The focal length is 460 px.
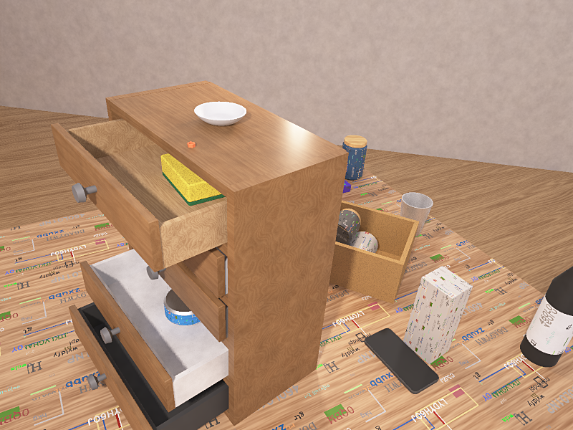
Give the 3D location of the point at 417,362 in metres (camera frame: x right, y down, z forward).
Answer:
(0.270, 0.303, 0.944)

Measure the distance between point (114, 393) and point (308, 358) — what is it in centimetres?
35.4

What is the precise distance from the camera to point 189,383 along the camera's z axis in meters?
0.708

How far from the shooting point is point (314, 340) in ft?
2.822

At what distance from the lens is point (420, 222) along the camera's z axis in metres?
1.300

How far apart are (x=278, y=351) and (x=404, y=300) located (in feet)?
1.424

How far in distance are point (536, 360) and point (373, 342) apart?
341 millimetres

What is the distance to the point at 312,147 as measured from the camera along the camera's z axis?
2.199 ft

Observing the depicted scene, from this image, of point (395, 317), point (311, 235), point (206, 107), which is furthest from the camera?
point (395, 317)

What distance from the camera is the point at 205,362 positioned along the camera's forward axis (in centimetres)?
71.4

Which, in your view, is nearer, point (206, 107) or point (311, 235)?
point (311, 235)

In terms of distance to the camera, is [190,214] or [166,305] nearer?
[190,214]

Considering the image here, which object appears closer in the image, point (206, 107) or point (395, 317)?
point (206, 107)

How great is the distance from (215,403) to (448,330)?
18.76 inches

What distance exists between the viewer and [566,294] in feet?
2.857

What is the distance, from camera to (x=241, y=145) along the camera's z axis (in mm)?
661

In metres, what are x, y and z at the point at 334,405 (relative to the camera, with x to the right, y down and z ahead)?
(0.089, 0.356, 0.856)

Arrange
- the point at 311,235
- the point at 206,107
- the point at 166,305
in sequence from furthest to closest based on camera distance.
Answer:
1. the point at 166,305
2. the point at 206,107
3. the point at 311,235

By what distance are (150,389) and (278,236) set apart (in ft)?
1.386

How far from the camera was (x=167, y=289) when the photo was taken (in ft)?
3.044

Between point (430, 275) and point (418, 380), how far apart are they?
210 millimetres

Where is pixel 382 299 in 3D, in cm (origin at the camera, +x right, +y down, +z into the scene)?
(23.1, 20.2, 110.1)

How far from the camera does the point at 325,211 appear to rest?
69.1 cm
